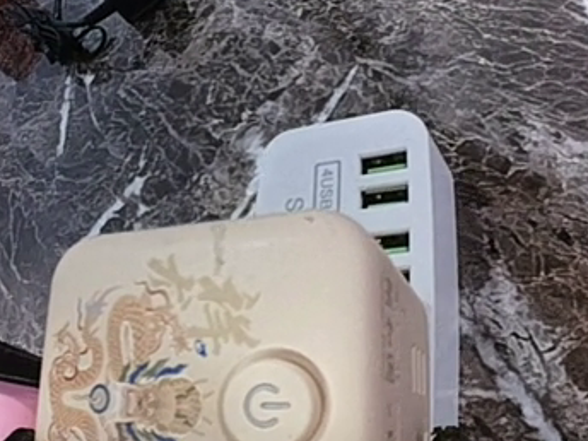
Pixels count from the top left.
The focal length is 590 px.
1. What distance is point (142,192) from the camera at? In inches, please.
Approximately 8.8 inches
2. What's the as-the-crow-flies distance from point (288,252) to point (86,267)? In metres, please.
Approximately 0.034 metres
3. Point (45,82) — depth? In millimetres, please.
Approximately 286 millimetres
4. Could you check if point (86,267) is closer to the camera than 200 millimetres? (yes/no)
Yes
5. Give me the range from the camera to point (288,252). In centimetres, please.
Approximately 7.9 centimetres
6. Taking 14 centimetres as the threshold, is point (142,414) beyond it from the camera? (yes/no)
No
